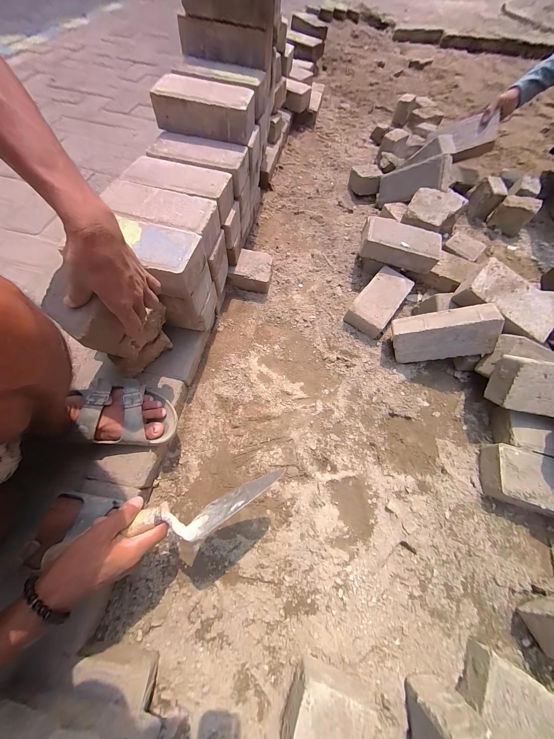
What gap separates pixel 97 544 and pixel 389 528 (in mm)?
478

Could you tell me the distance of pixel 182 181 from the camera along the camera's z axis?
48.6cm

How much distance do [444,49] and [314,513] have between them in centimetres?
257.1

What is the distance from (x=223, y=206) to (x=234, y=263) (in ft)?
0.452

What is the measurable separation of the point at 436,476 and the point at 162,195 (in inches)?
31.52

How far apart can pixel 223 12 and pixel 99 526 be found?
1.007 meters

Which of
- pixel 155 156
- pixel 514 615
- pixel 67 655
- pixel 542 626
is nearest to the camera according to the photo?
pixel 67 655

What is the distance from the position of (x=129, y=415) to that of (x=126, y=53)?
5.941 ft

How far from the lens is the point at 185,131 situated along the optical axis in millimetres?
541

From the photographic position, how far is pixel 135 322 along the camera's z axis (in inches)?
13.03

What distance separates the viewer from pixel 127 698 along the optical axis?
0.310m

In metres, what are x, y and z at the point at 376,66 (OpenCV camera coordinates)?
(0.555, -1.687, 1.337)

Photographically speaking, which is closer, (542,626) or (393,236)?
(542,626)

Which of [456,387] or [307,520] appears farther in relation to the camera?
[456,387]

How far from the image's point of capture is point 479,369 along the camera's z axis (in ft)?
1.877

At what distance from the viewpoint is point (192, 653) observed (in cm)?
37.3

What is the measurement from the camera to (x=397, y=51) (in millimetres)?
1377

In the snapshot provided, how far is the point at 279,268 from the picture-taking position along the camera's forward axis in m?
0.736

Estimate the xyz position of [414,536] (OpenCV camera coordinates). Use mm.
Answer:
(261, 318, 457)

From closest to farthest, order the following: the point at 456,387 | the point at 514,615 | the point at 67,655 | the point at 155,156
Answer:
1. the point at 67,655
2. the point at 514,615
3. the point at 155,156
4. the point at 456,387

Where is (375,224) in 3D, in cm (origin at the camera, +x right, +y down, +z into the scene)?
(28.4, -41.7, 68.9)

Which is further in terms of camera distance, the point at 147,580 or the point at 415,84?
the point at 415,84

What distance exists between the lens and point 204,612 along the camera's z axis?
0.399m
